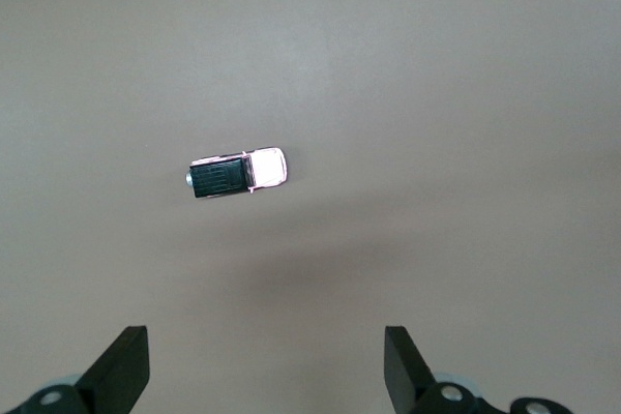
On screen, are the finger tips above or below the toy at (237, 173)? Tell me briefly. The finger tips appear below the toy at (237, 173) in the photo.
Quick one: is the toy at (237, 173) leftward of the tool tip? Yep
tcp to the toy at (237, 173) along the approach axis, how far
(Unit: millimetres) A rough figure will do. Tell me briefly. Something like 372 mm.
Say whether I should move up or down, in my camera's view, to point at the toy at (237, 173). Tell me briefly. Should be up.
